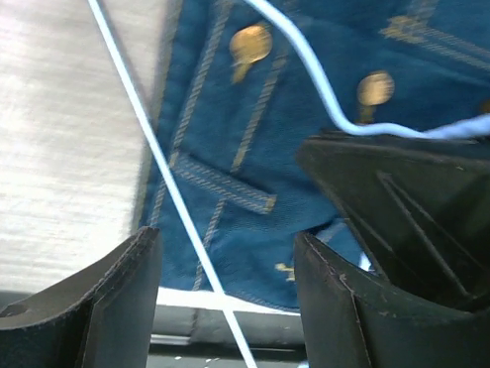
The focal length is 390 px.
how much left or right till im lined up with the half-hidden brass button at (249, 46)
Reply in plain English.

That's 1.2 cm right.

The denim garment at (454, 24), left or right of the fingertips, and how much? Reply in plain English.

Roughly 12.4 cm right.

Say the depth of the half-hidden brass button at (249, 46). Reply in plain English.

I'd estimate 19.5 cm.

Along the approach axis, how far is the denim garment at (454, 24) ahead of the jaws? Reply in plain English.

Approximately 12.2 cm.

